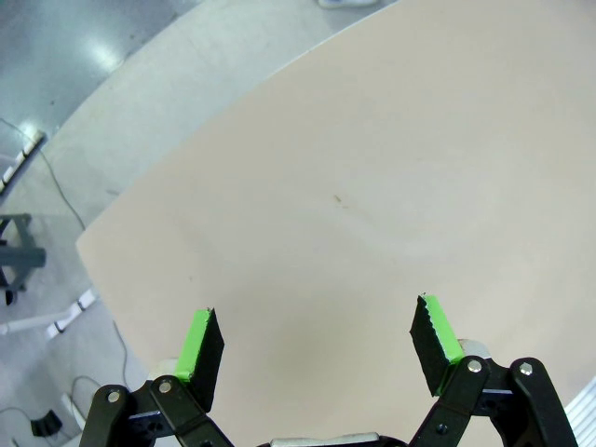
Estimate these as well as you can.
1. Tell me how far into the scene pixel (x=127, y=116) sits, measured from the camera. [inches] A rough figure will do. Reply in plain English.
The camera sees pixel (x=127, y=116) at a depth of 57 inches.
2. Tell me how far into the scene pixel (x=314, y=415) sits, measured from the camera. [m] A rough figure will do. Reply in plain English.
Relative to the camera, pixel (x=314, y=415) sits at a depth of 0.36 metres.
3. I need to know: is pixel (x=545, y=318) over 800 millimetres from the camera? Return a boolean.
False
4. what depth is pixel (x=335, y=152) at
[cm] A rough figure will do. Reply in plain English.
In camera coordinates, pixel (x=335, y=152) has a depth of 38 centimetres.
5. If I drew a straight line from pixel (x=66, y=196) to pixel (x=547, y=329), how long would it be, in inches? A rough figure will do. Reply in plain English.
distance from pixel (x=66, y=196) to pixel (x=547, y=329) is roughly 76 inches
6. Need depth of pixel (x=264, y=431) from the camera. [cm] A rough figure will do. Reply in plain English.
The estimated depth of pixel (x=264, y=431) from the camera is 36 centimetres.
